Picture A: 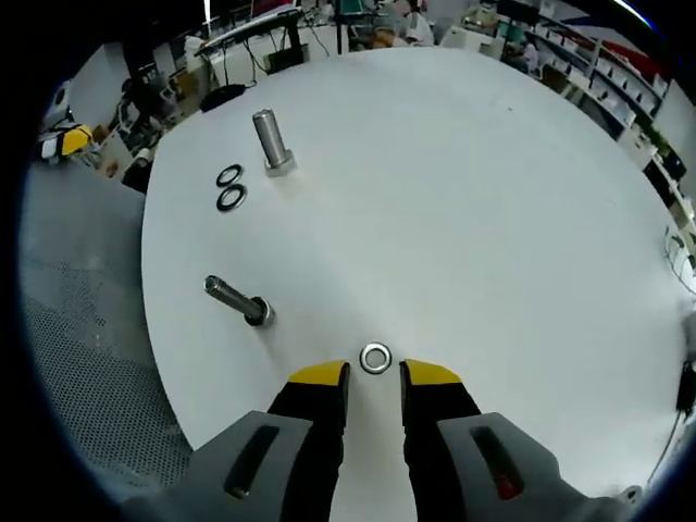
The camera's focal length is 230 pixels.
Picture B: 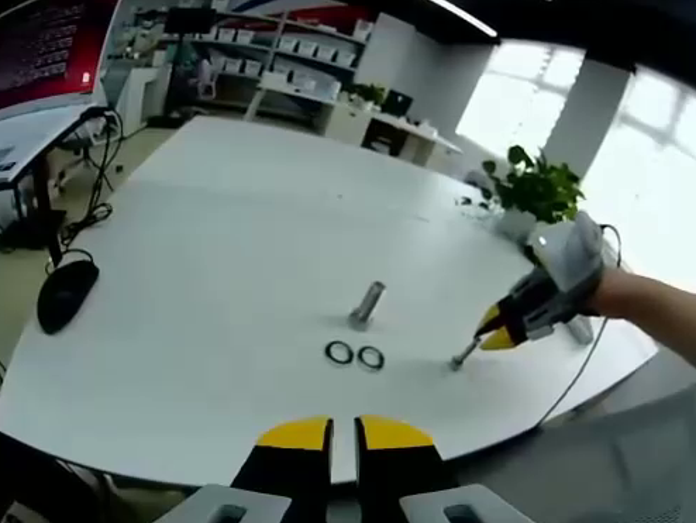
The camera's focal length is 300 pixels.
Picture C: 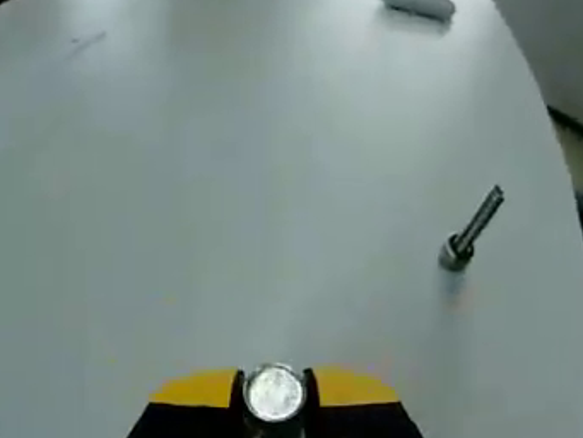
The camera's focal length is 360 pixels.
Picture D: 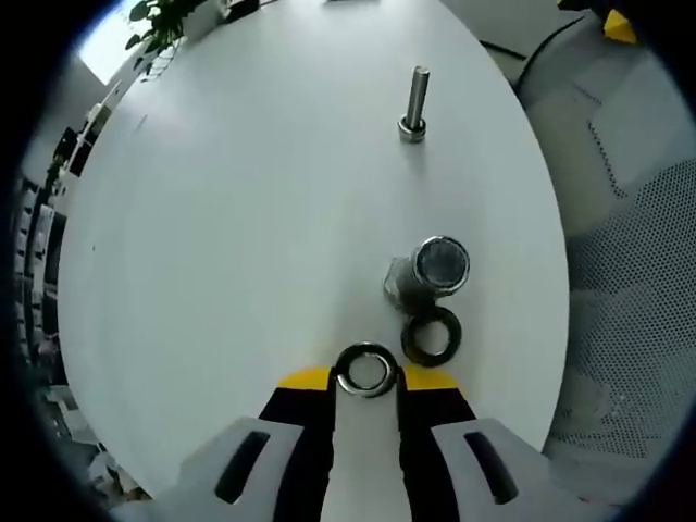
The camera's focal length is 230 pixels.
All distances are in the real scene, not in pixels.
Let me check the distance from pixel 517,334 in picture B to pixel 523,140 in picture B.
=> roughly 346.0 cm
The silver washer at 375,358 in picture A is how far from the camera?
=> roughly 12.7 cm
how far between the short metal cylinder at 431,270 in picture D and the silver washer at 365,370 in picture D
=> roughly 9.0 cm
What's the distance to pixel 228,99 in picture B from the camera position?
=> roughly 442.8 cm
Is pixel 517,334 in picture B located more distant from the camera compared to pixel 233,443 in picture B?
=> yes
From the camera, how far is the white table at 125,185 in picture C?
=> roughly 22.8 cm
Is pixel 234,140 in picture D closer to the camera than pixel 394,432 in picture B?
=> no
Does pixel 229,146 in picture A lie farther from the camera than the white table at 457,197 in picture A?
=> yes
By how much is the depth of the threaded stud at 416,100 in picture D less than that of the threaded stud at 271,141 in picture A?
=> 6.1 cm
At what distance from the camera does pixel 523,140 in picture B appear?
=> roughly 282.3 cm
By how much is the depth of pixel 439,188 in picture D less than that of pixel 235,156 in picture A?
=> 8.2 cm
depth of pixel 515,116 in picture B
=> roughly 295.0 cm
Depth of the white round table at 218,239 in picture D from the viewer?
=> roughly 15.0 cm
